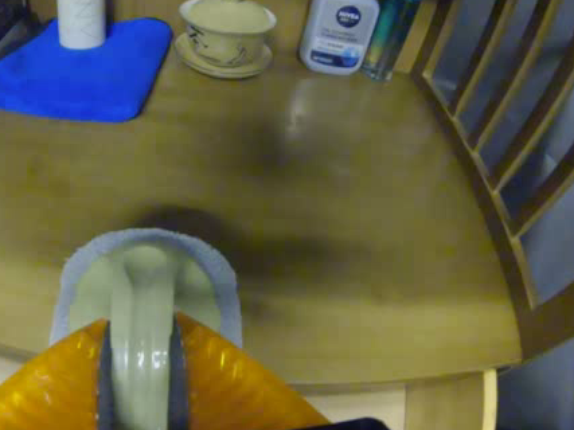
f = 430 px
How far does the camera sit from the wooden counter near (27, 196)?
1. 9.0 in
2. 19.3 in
1

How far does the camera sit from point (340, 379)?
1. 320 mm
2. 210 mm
2

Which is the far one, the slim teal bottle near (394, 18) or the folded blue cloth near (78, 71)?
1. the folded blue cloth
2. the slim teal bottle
2

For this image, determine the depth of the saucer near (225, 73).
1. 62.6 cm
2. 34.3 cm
2

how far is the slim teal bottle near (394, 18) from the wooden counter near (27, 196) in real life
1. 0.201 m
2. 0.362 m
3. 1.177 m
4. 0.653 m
2

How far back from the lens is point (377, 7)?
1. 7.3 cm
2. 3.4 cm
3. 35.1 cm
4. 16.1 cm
3

